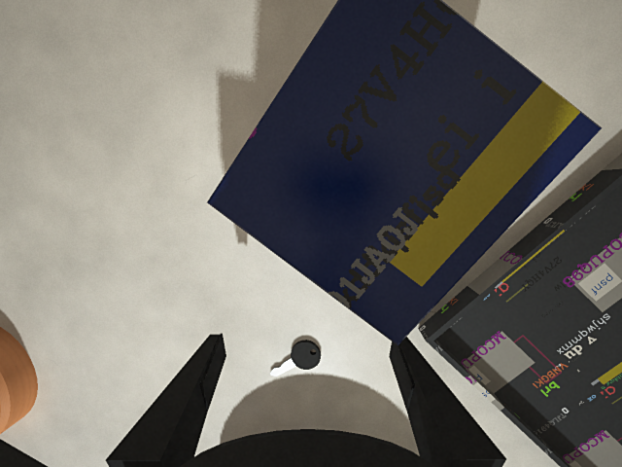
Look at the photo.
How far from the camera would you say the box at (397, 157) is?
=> about 6.3 centimetres
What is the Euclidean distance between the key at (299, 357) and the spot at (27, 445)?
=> about 23.6 centimetres
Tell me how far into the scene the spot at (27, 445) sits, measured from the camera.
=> about 20.9 centimetres
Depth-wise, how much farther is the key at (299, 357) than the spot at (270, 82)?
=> about 2.3 centimetres
